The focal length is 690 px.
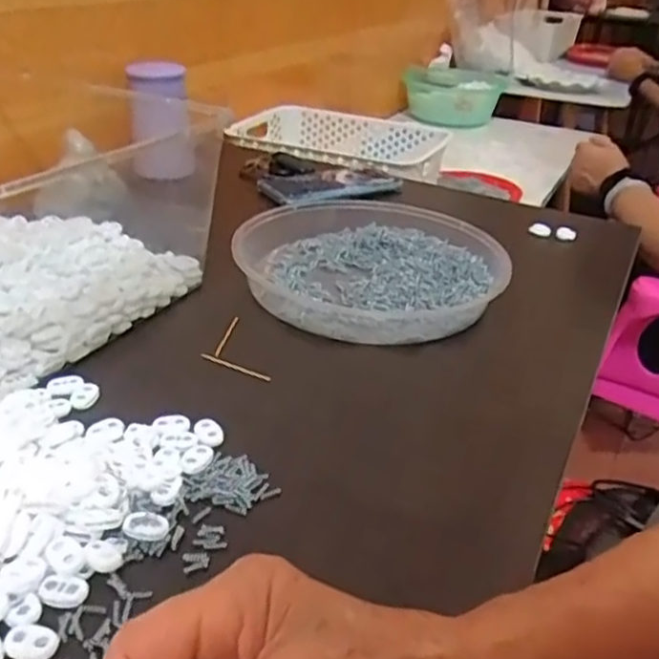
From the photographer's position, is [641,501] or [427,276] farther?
[641,501]

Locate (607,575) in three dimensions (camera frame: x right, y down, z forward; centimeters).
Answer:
(11.0, 9.8, 27.3)

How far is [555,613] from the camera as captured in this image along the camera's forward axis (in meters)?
0.24

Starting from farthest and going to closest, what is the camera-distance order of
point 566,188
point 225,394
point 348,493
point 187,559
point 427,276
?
point 566,188, point 427,276, point 225,394, point 348,493, point 187,559

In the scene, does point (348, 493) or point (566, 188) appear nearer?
point (348, 493)

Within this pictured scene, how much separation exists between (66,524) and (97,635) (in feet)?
0.19

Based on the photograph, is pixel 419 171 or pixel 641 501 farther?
pixel 419 171

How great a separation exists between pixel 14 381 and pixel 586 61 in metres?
2.22

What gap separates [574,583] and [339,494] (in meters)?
0.16

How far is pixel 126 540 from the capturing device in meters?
0.34

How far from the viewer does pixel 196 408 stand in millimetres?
439

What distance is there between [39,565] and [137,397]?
5.68 inches

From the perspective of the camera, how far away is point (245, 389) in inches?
18.46

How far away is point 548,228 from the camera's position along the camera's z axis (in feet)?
2.43

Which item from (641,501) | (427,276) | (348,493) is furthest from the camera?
(641,501)

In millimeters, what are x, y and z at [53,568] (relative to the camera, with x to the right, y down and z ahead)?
(-127, 110, 320)

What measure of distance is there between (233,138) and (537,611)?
0.90 metres

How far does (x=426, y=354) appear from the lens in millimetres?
523

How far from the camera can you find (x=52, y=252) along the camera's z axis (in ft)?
1.83

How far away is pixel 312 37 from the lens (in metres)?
1.42

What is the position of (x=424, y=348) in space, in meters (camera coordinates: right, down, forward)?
(0.073, 0.014, 0.528)

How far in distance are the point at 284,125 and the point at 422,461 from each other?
869 millimetres

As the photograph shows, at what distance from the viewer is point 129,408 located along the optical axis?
43.5cm
